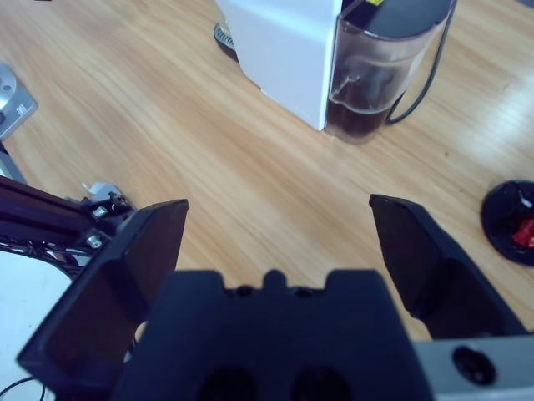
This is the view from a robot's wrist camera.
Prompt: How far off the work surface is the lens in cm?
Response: 33.3 cm.

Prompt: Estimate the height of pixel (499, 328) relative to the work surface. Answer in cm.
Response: 26.2 cm.

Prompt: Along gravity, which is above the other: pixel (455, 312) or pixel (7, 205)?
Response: Pixel (455, 312).

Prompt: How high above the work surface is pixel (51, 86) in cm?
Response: 0.0 cm.

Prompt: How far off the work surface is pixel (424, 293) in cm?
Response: 23.7 cm.

